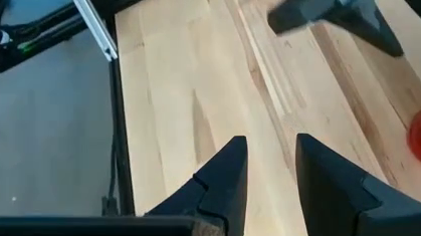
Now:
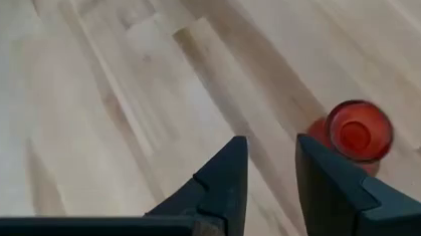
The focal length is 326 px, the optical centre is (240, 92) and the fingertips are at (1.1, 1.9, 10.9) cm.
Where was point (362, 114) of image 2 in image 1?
out of view
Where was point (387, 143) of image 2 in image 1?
out of view
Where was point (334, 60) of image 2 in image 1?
out of view
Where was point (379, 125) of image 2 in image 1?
out of view
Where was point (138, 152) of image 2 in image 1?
[273, 112]
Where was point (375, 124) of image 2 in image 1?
out of view
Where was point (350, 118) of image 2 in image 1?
out of view
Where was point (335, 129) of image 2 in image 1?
out of view
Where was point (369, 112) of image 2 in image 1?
out of view
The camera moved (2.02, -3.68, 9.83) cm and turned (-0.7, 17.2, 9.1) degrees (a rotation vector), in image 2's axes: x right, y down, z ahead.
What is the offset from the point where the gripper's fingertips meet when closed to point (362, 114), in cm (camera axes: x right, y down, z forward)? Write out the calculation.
Same point in image 1: out of view, so can't triangulate
Depth by eye ≈ 21.7 cm
Right of the camera = (x - centre x) · depth / focal length = (362 - 240) · 21.7 / 326 = 8.1 cm
Down from the camera = (y - centre y) · depth / focal length = (114 - 92) · 21.7 / 326 = 1.5 cm
From the fingertips = (right, down, depth) - fingertips = (8.1, 1.5, 21.7) - (1.1, 1.9, 10.9) = (7.0, -0.4, 10.8) cm
Would closing now pinch that exact spot? no
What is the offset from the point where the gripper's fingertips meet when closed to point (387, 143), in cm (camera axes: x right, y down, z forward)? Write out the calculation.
Same point in image 1: out of view, so can't triangulate
Depth by eye ≈ 20.8 cm
Right of the camera = (x - centre x) · depth / focal length = (387 - 240) · 20.8 / 326 = 9.4 cm
Down from the camera = (y - centre y) · depth / focal length = (143 - 92) · 20.8 / 326 = 3.3 cm
From the fingertips = (right, down, depth) - fingertips = (9.4, 3.3, 20.8) - (1.1, 1.9, 10.9) = (8.3, 1.4, 9.9) cm
Would closing now pinch that exact spot? no
